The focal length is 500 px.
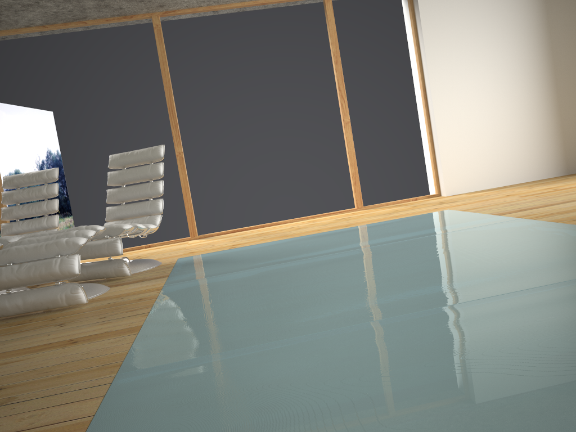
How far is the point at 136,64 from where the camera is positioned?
5.28 metres

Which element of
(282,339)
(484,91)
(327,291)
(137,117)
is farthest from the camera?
(484,91)

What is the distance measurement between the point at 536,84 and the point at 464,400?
5.55m

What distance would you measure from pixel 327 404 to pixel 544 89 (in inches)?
223

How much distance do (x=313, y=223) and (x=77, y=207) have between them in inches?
97.7

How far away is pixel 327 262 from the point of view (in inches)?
116

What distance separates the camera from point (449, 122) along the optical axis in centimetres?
562

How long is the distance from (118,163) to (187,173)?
3.69 feet

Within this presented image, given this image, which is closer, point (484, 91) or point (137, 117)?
point (137, 117)

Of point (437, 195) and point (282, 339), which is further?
point (437, 195)

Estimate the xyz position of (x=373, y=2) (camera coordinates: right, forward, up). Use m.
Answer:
(0.96, 5.61, 2.23)

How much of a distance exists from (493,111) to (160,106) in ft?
12.2

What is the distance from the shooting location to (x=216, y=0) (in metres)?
5.22

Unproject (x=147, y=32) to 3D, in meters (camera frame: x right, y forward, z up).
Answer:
(-1.49, 5.28, 1.78)

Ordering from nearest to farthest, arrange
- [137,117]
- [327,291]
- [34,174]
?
[327,291]
[34,174]
[137,117]

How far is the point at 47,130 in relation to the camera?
17.0 ft

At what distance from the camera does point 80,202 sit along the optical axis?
207 inches

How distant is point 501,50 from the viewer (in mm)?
5678

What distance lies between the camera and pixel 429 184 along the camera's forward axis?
578cm

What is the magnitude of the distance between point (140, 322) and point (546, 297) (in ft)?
5.52

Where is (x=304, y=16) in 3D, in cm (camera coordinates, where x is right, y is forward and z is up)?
(18, 551, 204)

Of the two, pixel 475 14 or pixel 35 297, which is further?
pixel 475 14

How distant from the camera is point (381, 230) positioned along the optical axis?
3.86 m
